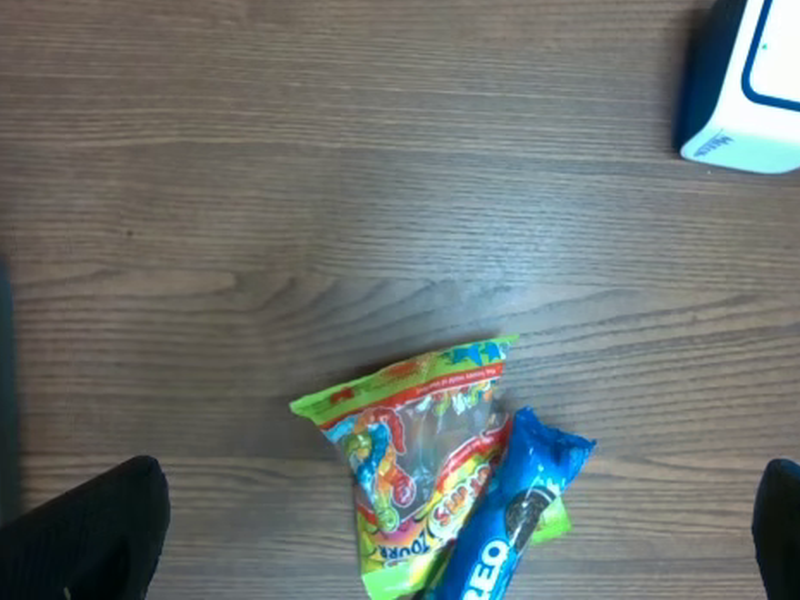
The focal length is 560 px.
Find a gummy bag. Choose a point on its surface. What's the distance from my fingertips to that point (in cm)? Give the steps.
Where the fingertips would meet: pixel (448, 490), depth ~ 9.5 cm
Gummy bag: pixel (413, 427), depth ~ 32.9 cm
Ahead = object depth - fingertip depth = 32.9 - 9.5 = 23.4 cm
Right of the fingertips ~ -2.3 cm
Down from the fingertips ~ 4.5 cm
Straight-line distance = sqrt(ahead**2 + right**2 + down**2) = sqrt(23.4**2 + (-2.3)**2 + 4.5**2) = 23.9 cm
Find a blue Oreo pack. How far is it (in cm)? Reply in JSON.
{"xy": [547, 453], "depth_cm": 34.2}
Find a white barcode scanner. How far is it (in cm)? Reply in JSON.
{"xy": [785, 42], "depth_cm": 34.0}
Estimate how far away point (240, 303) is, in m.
0.38
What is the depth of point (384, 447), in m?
0.32
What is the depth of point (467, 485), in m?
0.35
